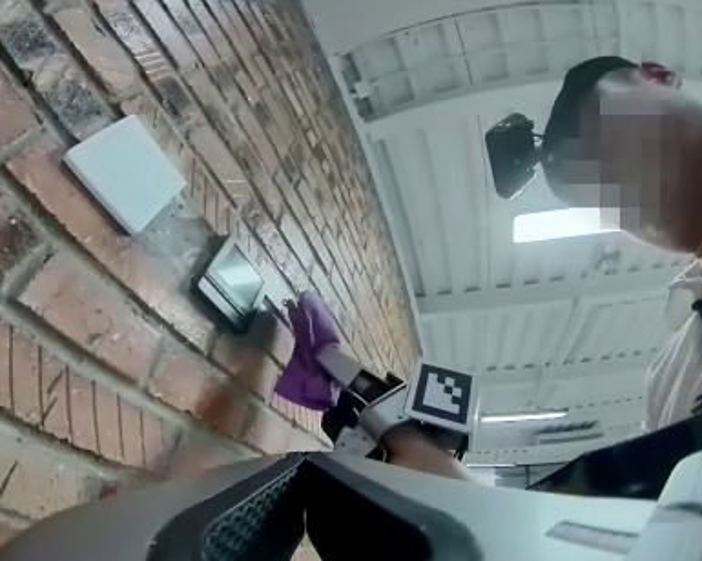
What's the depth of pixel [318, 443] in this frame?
Around 43.9cm.
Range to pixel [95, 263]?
Around 15.6cm.
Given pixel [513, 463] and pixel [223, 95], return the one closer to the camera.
Pixel [223, 95].
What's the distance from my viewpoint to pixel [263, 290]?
Around 34.1cm.
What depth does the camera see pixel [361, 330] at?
Around 73.3cm.
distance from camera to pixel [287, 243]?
Around 44.2cm.
